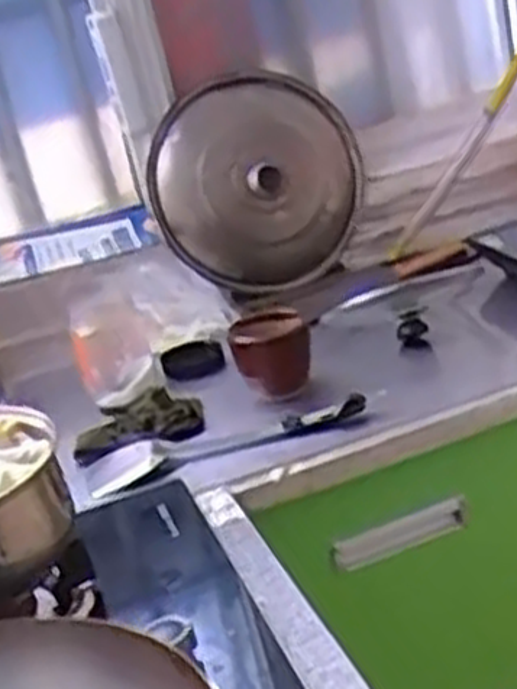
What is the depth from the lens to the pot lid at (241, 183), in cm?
167.5
